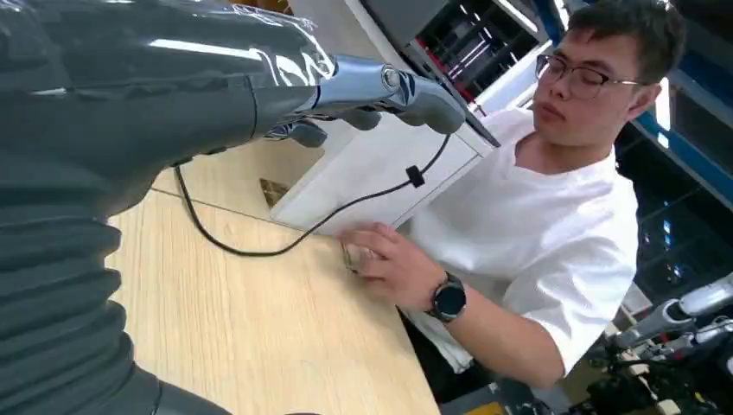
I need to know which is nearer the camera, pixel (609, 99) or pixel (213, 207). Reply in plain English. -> Pixel (213, 207) is the nearer one.
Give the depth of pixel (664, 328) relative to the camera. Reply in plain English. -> 1.516 meters from the camera.
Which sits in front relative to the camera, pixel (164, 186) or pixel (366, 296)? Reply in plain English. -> The nearer one is pixel (164, 186).
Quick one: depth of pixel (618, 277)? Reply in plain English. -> It's 0.566 meters away.
